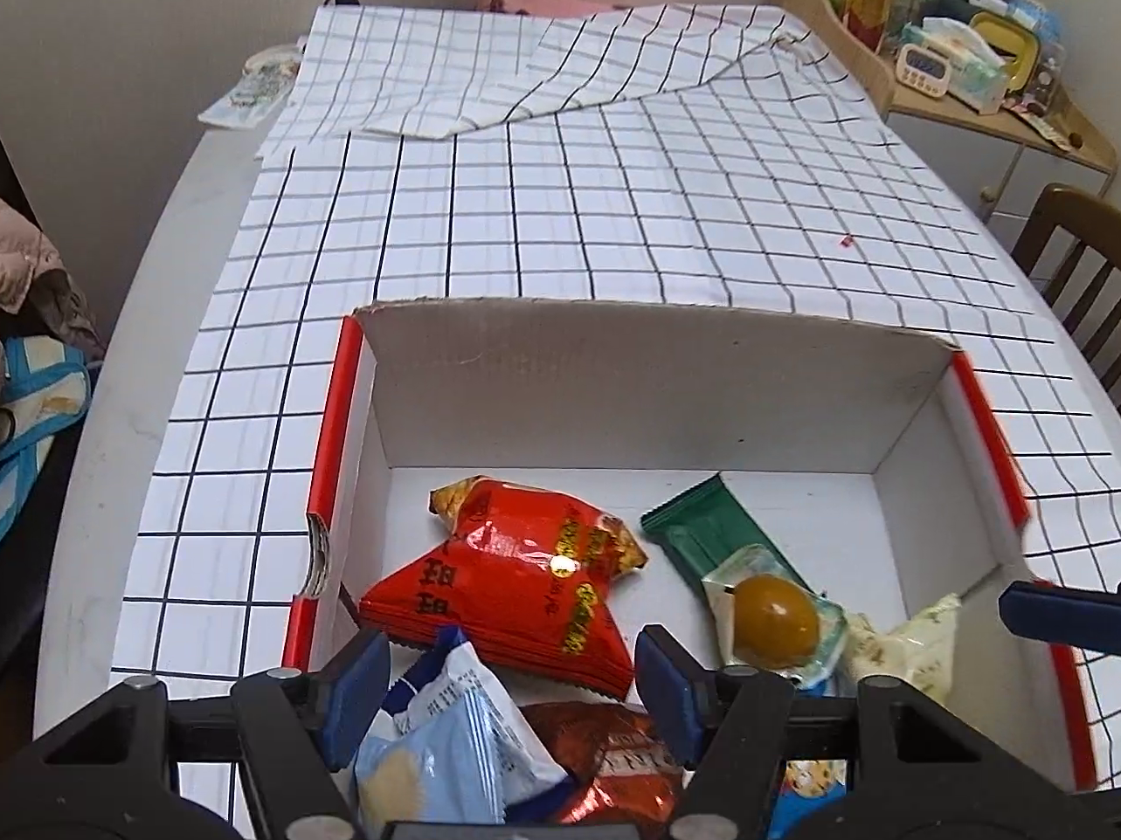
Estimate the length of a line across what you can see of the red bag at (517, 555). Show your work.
Physical span: about 6.9 cm
Opposite edges: (490, 662), (535, 489)
Span in pixels = sqrt((535 - 490)^2 + (662 - 489)^2) = 179 px
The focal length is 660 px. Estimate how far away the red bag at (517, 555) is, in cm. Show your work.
Depth = focal length * physical span / span in pixels = 660 * 6.9 / 179 = 25.4 cm
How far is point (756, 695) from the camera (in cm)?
9.3
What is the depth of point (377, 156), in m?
0.510
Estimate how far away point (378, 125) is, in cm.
52.3
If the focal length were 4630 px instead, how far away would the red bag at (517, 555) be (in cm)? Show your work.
Depth = focal length * physical span / span in pixels = 4630 * 6.9 / 179 = 178.5 cm
